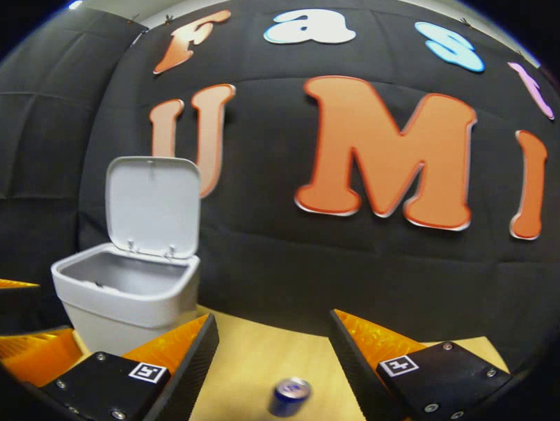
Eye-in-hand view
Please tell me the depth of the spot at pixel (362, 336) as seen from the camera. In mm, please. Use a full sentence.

The estimated depth of the spot at pixel (362, 336) from the camera is 99 mm.

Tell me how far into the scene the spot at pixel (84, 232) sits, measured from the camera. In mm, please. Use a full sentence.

The spot at pixel (84, 232) appears at a camera distance of 588 mm.

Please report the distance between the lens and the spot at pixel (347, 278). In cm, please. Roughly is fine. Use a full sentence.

The distance from the camera to the spot at pixel (347, 278) is 43 cm.

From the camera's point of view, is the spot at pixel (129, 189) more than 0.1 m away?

yep

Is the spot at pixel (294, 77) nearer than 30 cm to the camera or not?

nope

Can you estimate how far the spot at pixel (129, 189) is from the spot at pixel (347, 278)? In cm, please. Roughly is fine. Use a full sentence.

The Euclidean distance from the spot at pixel (347, 278) to the spot at pixel (129, 189) measures 48 cm.

